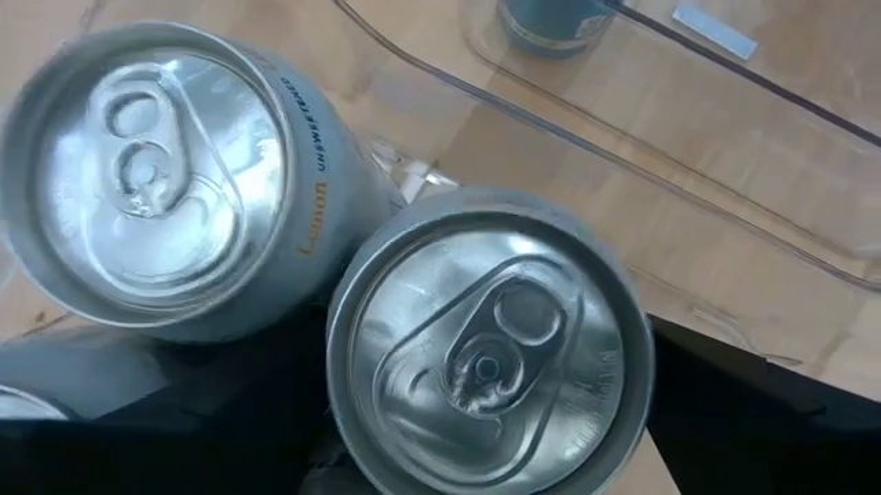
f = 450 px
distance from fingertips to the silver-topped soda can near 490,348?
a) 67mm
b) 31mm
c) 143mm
b
